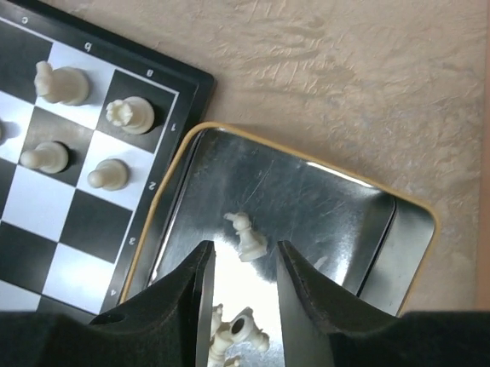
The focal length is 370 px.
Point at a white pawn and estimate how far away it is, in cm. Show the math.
Pixel: (47, 159)
Opposite edges: (41, 170), (48, 142)
Span in pixels = √((48 − 41)² + (170 − 142)²) = 29 px
Real span ≈ 1.4 cm
Depth = focal length × real span ÷ span in pixels = 370 × 1.4 ÷ 29 = 17.9 cm
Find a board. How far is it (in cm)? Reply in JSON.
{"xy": [7, 238], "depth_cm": 19.4}
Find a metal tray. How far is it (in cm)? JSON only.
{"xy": [358, 229], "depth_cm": 20.5}
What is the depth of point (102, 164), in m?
0.181
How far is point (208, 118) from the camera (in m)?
0.197
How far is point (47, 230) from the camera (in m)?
0.193
